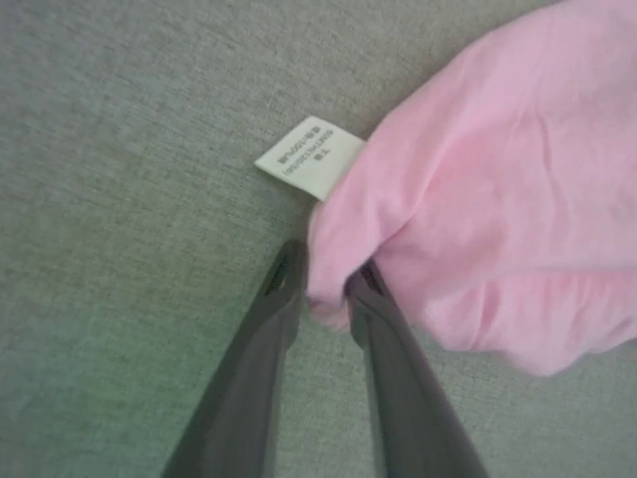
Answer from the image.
range to the spot at pixel (129, 24):
3.3 inches
the spot at pixel (456, 242) or the spot at pixel (20, 186) farther away:
the spot at pixel (456, 242)
Distance (the spot at pixel (456, 242), the spot at pixel (130, 243)):
4.1 inches
Euclidean the spot at pixel (488, 284)–the spot at pixel (54, 111):
5.8 inches
